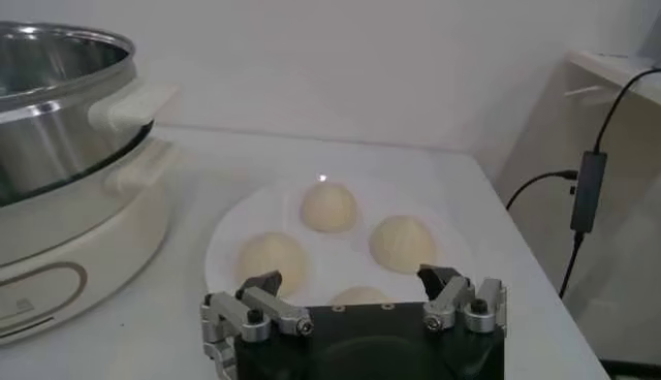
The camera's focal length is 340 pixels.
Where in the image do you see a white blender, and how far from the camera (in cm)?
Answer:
I can't see the white blender here.
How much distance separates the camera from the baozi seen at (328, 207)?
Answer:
Maybe 49.0 centimetres.
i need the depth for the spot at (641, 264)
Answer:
Looks like 67.2 centimetres.
